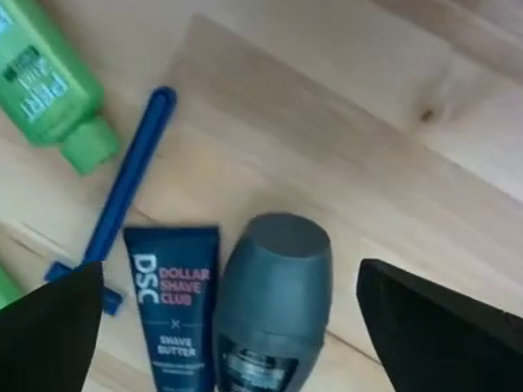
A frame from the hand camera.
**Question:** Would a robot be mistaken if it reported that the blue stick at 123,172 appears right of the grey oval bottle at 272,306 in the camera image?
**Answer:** yes

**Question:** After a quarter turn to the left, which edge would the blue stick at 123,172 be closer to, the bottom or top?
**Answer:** bottom

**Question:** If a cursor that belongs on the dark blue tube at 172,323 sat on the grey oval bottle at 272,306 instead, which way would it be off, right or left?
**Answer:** right

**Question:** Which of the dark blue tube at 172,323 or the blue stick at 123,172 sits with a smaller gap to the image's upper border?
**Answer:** the blue stick

